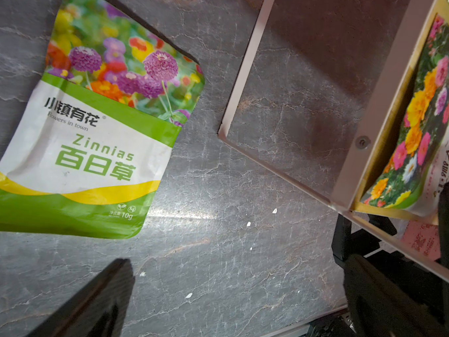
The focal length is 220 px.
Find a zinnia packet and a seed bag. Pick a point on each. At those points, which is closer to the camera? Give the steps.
Zinnia packet: at (438, 122), depth ≈ 14.7 cm
Seed bag: at (76, 179), depth ≈ 18.6 cm
Comparison: 14.7 < 18.6
Answer: zinnia packet
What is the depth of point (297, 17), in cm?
26.8
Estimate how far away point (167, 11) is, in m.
0.194
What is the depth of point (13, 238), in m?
0.179
